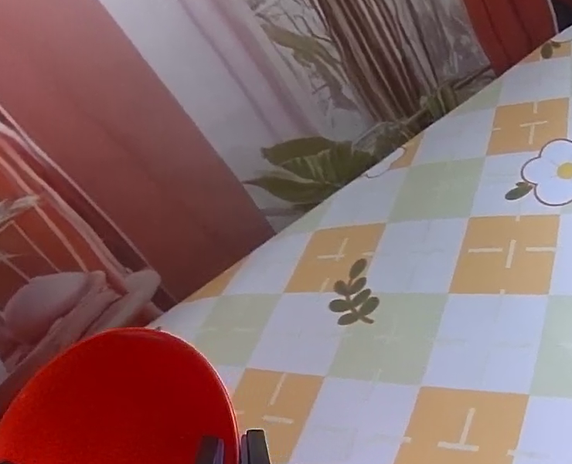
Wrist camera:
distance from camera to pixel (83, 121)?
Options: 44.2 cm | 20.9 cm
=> 44.2 cm
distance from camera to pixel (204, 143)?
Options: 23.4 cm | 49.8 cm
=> 49.8 cm
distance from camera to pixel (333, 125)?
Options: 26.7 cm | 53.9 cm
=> 53.9 cm
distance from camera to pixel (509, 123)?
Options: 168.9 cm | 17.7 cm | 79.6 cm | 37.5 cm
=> 37.5 cm
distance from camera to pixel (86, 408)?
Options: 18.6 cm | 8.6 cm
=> 18.6 cm
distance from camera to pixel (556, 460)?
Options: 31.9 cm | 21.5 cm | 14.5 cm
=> 21.5 cm
